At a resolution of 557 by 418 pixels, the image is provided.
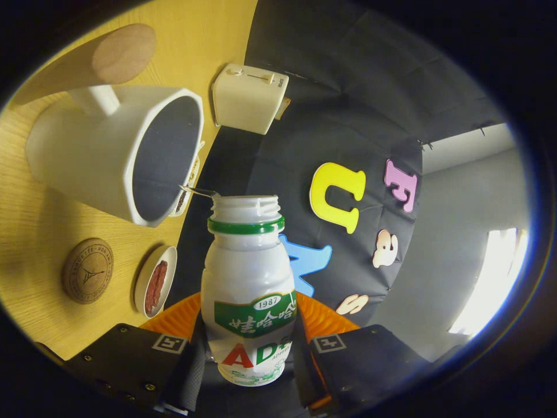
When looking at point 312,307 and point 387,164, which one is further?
point 387,164

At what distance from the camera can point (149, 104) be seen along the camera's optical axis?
0.04 m

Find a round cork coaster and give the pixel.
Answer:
[88,271]

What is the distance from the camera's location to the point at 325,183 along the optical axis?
88.8cm

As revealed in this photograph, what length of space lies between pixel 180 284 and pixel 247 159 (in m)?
0.68

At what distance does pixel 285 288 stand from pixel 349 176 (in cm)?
95.3

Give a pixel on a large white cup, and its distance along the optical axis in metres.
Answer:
(115, 151), 0.038 metres

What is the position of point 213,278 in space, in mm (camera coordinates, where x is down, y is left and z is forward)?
(40, 32, 85)

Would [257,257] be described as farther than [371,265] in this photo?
No

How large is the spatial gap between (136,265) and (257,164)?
67.1cm

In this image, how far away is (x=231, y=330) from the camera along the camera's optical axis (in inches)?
3.09

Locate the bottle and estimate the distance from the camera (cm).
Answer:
(249, 289), 8.2 cm

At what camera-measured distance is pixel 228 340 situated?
0.08 meters

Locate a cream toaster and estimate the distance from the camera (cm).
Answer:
[249,97], 40.7 cm

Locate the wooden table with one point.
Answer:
[15,232]

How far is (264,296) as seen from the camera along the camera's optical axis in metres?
0.08

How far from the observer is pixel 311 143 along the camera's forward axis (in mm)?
880

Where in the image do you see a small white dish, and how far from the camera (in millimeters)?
(155, 281), 260 millimeters

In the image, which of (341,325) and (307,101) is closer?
(341,325)

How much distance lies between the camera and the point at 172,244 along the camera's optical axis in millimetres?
415

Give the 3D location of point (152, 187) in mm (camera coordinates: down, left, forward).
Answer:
(-14, 66, 84)

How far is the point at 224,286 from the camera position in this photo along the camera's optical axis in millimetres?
82

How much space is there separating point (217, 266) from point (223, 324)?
0.04 metres
